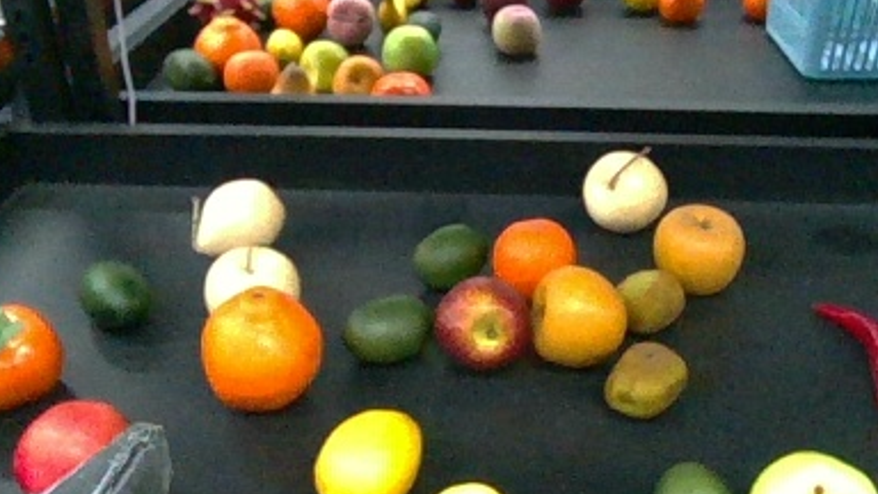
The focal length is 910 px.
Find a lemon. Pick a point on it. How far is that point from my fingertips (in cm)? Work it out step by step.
Where the fingertips would meet: at (549, 460), depth ≈ 10.0 cm
Lemon: at (369, 463), depth ≈ 62.1 cm
Forward = object depth - fingertip depth = 62.1 - 10.0 = 52.1 cm
Right of the fingertips ≈ -8.2 cm
Down from the fingertips ≈ 11.9 cm
Total distance = √(forward² + right² + down²) = √(52.1² + (-8.2)² + 11.9²) = 54.1 cm
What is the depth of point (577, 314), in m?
0.759
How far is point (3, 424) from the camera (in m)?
0.730
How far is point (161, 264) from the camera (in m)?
0.929
